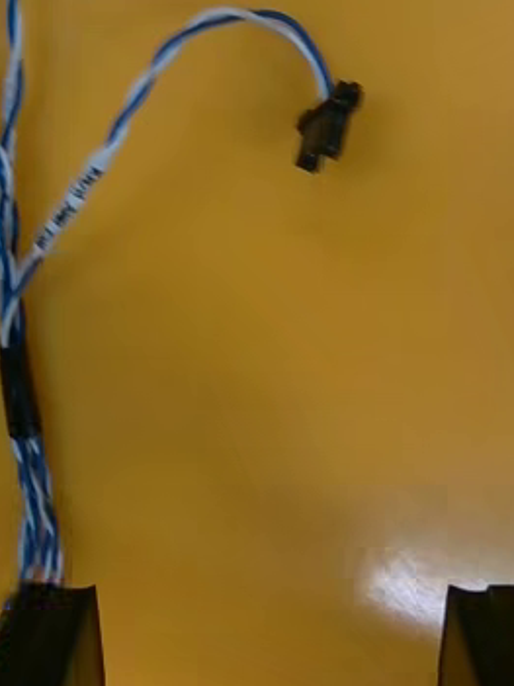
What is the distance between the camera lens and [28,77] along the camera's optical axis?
0.12 meters

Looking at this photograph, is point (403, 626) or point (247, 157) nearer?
point (247, 157)

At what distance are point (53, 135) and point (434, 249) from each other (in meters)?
0.06

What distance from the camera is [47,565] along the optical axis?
155mm

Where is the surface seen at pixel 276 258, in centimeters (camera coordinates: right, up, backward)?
(0.3, 1.4, -12.6)

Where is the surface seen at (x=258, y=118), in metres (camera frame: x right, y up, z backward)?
(0.000, 0.035, -0.116)

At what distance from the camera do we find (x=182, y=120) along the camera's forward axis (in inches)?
4.59

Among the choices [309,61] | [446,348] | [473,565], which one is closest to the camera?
[309,61]

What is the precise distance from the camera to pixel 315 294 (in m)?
0.13

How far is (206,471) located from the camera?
0.480 ft

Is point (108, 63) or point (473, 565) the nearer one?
point (108, 63)

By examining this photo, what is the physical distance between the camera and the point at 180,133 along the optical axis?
0.12m

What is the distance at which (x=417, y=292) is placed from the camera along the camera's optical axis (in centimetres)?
12.8

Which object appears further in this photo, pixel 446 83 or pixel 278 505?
pixel 278 505

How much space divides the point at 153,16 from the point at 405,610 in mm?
120

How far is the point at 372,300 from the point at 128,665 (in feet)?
0.31

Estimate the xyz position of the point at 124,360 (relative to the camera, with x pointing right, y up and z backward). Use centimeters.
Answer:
(-2.3, -0.3, -13.6)

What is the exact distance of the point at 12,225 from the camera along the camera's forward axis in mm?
124

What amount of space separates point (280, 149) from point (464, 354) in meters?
0.05

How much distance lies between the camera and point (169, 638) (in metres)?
0.17

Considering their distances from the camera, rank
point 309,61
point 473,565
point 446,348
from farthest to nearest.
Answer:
point 473,565, point 446,348, point 309,61

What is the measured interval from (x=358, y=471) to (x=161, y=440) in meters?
0.04
